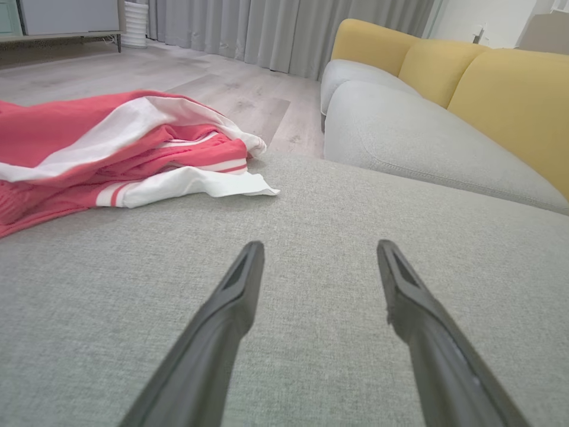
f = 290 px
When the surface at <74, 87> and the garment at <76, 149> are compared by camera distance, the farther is the surface at <74, 87>.
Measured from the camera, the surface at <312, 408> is 14 cm away.
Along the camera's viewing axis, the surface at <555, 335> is 19 cm out.
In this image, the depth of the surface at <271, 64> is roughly 348 cm.
